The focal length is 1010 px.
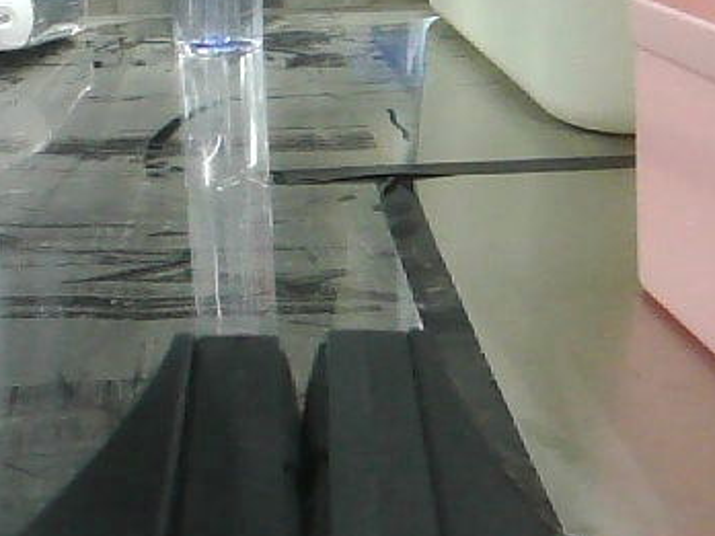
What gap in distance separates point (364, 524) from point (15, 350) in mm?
266

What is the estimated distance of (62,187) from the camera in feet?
1.451

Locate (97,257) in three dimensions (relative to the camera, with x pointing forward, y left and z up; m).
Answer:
(0.382, 0.098, 0.004)

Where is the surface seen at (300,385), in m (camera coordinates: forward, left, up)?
(0.309, 0.017, -0.035)

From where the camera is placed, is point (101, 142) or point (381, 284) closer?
point (381, 284)

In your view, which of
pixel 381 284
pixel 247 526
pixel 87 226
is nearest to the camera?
pixel 247 526

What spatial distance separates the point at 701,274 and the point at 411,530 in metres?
0.258

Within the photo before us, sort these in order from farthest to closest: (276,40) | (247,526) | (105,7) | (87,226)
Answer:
(105,7) → (276,40) → (87,226) → (247,526)

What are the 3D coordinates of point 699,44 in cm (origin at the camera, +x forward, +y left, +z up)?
(28.5, -9.6, 6.3)

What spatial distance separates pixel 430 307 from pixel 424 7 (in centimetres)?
47.9

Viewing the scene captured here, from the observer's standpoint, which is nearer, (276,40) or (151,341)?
(151,341)

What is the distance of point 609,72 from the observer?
1.562 ft

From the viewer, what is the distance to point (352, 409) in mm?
94

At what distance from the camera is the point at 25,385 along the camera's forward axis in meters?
0.306

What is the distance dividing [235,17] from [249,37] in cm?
1.9

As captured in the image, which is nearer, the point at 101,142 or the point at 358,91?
the point at 101,142

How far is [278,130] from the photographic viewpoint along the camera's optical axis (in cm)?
51.4

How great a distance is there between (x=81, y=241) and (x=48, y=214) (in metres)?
0.032

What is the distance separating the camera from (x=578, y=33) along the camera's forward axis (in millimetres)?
472

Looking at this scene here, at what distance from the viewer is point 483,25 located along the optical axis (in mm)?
578

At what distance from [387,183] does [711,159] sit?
0.179 m

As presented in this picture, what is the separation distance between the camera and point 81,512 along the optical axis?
78 millimetres

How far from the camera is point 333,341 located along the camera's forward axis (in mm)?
103
